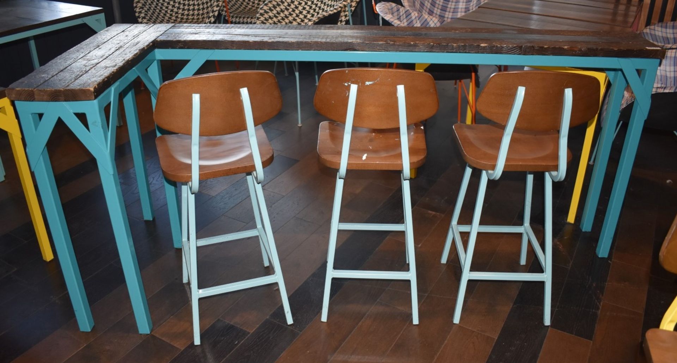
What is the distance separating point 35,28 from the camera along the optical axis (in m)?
3.06

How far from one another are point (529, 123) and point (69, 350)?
176 centimetres

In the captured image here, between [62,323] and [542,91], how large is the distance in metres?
1.88

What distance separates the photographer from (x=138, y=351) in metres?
2.01

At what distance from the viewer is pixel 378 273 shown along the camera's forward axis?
6.89 feet

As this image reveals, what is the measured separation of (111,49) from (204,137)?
0.44m

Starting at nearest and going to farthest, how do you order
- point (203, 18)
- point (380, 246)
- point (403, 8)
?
point (380, 246) → point (403, 8) → point (203, 18)

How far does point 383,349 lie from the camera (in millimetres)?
2033

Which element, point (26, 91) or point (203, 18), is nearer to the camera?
point (26, 91)

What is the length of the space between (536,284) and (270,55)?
1.40m

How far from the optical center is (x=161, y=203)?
293 cm

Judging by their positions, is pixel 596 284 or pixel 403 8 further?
pixel 403 8

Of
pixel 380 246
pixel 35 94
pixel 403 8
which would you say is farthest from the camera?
pixel 403 8

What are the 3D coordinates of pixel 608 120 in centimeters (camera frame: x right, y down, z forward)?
(112, -26, 239)

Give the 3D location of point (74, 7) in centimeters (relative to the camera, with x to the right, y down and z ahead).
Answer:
(-158, -104, 343)

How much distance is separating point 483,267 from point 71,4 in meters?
3.17

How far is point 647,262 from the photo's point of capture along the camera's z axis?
2.49 m

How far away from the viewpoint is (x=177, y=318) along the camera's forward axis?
7.11 feet

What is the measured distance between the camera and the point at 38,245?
2.58 meters

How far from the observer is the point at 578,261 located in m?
2.50

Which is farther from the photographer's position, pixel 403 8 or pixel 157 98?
pixel 403 8

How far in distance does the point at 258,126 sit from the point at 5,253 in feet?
4.23

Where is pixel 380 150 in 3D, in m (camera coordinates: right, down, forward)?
(0.14, -0.11, 1.98)
